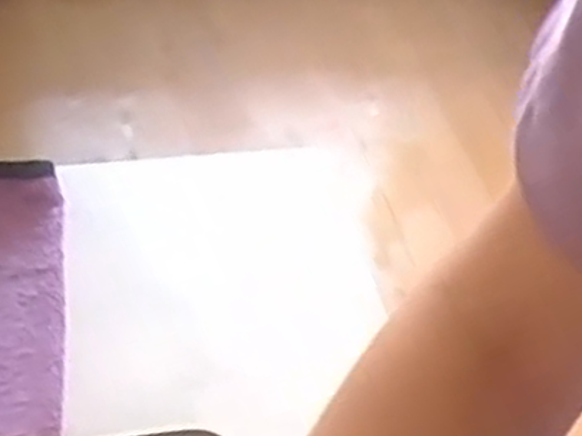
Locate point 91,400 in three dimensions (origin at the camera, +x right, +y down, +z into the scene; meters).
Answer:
(-0.354, 0.323, 1.858)

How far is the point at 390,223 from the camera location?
1.78 meters

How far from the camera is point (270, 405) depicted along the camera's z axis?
6.891 ft

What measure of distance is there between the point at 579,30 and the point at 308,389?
6.059 ft

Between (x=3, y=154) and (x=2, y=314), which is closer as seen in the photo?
(x=2, y=314)

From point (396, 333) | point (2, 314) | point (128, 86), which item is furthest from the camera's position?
point (128, 86)

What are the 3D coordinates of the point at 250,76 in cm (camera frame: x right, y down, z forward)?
(-8.0, -27.2, 206.4)

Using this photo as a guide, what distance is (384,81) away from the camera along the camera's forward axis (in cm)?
219.9

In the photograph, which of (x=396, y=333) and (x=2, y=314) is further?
(x=2, y=314)

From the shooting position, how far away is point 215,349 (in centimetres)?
197.7

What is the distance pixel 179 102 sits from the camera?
2.03 metres

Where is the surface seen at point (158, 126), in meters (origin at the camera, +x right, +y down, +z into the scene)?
(-0.251, -0.172, 2.013)

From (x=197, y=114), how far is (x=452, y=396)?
1.75 m

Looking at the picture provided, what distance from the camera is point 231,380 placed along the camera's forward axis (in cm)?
200.5

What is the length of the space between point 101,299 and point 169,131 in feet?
1.21

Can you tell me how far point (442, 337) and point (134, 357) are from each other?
1630 mm

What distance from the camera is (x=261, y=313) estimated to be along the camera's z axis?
2001 millimetres

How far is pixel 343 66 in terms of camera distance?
2.16m

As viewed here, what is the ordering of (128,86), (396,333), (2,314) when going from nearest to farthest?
(396,333) → (2,314) → (128,86)

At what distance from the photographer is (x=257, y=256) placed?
6.572 ft

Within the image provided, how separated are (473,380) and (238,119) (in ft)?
5.83

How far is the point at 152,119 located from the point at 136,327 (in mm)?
401
